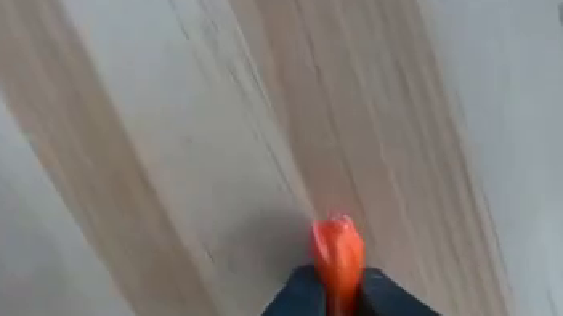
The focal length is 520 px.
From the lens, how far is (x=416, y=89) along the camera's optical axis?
10.1 centimetres

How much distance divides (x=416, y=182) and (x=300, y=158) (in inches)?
0.97

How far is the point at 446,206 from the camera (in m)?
0.109

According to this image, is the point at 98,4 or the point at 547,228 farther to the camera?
the point at 547,228

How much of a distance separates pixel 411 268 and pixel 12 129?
0.276 ft

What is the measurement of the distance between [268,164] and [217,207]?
0.014m

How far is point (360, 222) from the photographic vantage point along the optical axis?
108 millimetres

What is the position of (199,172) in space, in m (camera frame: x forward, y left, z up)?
(0.102, 0.016, -0.003)

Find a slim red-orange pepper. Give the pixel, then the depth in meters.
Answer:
[337, 268], 0.098 meters

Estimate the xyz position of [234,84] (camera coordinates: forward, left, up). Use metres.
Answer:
(0.098, 0.008, 0.013)

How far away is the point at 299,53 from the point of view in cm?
9.7

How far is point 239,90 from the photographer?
0.098m

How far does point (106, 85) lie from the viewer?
0.096m

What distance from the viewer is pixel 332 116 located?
0.101 m

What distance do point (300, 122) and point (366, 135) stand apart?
0.044 ft

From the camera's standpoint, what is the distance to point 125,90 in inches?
3.78
